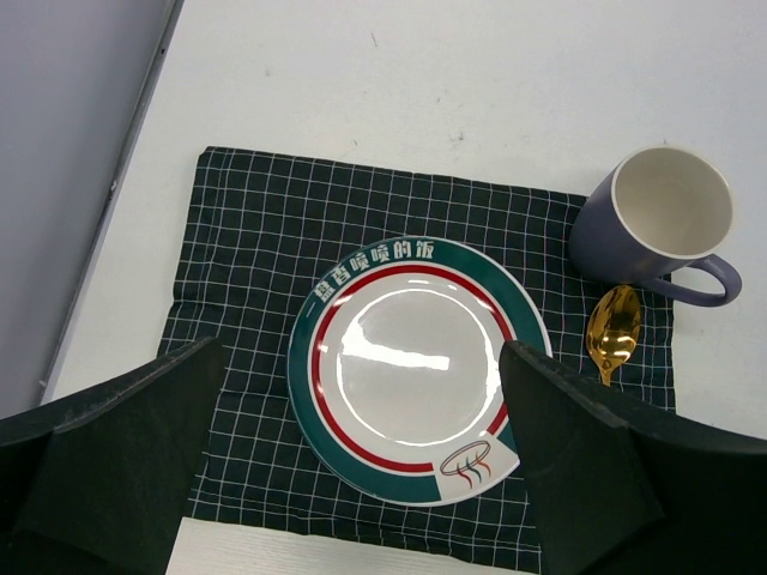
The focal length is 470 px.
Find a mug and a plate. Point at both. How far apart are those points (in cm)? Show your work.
Mug: pixel (656, 218), depth ≈ 33.9 cm
Plate: pixel (400, 332), depth ≈ 36.6 cm
Difference across the image ≈ 20.4 cm
Depth difference = 36.6 − 33.9 = 2.7 cm
Straight-line distance = √(difference across the image² + depth difference²) = √(20.4² + 2.7²) = 20.6 cm
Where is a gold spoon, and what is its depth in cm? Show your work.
Location: (616, 318)
Edges: (596, 363), (633, 289)
Apparent span = √((633 − 596)² + (363 − 289)²) = 83 px
Real span ≈ 6.3 cm
Depth = focal length × real span ÷ apparent span = 470 × 6.3 ÷ 83 = 35.7 cm
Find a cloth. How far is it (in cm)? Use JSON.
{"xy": [276, 218], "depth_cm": 38.6}
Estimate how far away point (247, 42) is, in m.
0.437
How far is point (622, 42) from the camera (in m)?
0.447
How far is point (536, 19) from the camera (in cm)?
45.1
